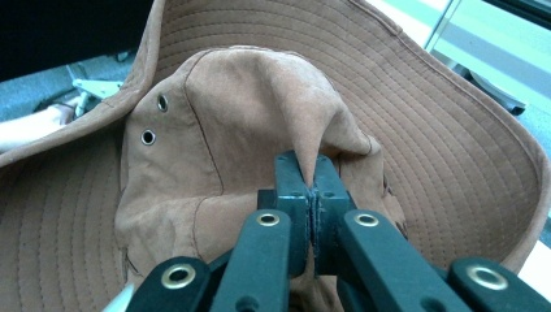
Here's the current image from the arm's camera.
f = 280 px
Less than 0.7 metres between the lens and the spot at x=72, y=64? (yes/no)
No.

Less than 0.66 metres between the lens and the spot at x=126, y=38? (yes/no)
No.

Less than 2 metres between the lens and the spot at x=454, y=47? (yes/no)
Yes.

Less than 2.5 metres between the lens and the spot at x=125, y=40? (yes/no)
Yes.

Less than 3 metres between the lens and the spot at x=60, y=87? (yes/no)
Yes.

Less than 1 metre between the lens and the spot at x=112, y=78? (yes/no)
No.

